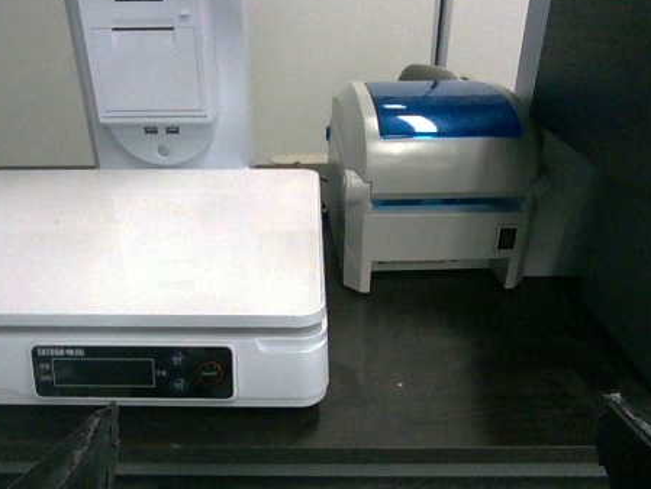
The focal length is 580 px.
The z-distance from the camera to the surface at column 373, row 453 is 0.384 m.
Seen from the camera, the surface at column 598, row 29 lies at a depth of 0.412 m.
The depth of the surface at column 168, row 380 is 0.370 m.
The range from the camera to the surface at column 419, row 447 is 0.384 m.
